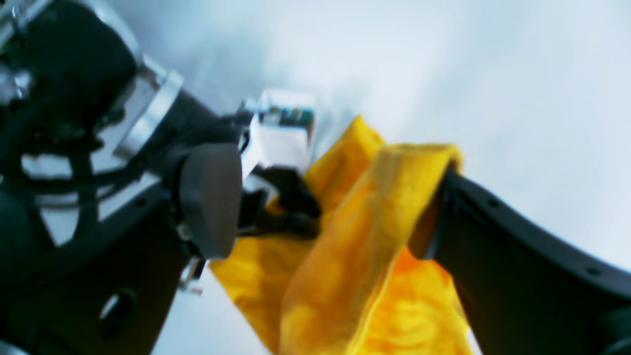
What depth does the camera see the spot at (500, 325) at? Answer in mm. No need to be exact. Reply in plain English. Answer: About 64 mm from the camera.
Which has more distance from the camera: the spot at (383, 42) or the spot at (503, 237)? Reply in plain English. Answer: The spot at (383, 42) sits farther back.
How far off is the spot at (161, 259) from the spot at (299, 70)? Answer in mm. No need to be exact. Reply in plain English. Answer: Around 271 mm.
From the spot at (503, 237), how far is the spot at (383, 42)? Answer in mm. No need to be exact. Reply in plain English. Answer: I'd say 291 mm.
